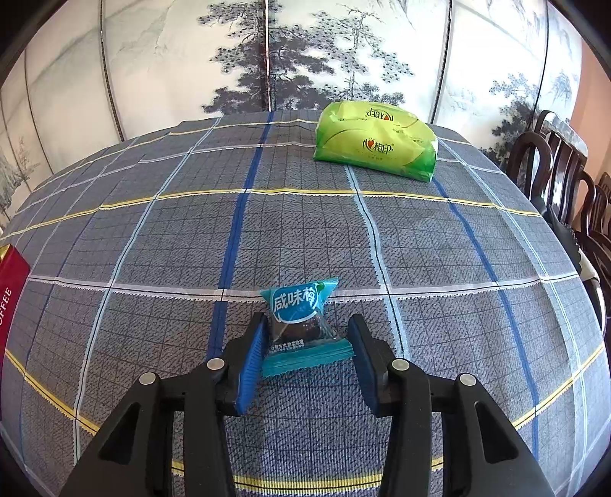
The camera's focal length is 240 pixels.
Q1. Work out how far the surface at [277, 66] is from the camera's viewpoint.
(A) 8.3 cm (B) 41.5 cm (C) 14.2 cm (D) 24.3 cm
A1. B

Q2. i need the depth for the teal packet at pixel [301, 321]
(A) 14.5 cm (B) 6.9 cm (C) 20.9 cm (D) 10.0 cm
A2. D

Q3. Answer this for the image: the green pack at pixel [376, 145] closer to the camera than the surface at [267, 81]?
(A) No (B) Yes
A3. B

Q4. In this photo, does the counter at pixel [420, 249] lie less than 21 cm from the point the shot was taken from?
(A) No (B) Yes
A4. B

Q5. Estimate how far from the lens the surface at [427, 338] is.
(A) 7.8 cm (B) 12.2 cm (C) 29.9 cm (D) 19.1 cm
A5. B

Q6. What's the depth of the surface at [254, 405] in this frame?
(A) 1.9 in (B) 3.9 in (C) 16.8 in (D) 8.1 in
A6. B

